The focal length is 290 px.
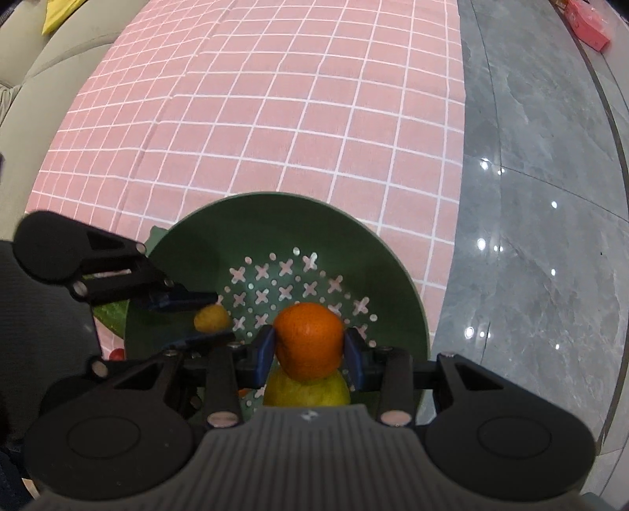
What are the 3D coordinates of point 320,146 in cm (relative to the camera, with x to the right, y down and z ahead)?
(1.1, -10.9, 25.5)

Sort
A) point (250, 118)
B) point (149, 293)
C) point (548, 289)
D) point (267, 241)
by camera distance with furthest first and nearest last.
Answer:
point (548, 289) → point (250, 118) → point (267, 241) → point (149, 293)

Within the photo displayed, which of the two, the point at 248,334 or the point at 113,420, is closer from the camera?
the point at 113,420

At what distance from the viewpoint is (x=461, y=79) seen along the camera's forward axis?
0.245 meters

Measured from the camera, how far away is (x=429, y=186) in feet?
0.773

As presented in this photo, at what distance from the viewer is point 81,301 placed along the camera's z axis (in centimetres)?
10.9

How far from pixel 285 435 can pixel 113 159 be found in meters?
0.380

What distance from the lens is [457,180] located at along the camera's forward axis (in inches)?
9.14

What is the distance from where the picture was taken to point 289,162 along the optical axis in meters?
0.257

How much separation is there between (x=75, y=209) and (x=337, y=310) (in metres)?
0.357

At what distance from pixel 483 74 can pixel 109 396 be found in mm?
1047

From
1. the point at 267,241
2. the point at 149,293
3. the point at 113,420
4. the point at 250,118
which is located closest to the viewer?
the point at 113,420

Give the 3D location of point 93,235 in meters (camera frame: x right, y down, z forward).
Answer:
(-0.117, -0.016, 0.128)

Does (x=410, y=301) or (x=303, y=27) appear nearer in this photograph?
(x=410, y=301)

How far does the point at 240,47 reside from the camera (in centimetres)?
29.1

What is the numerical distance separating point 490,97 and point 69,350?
99.4 centimetres

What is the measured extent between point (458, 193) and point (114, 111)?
44.9cm

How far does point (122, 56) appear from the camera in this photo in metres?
0.340

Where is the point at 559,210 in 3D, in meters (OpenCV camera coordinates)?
(0.677, -0.148, 0.570)

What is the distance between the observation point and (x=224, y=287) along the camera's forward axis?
0.243 metres

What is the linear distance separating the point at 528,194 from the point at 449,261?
611 mm

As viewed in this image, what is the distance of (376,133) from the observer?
249mm

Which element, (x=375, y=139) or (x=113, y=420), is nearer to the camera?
(x=113, y=420)
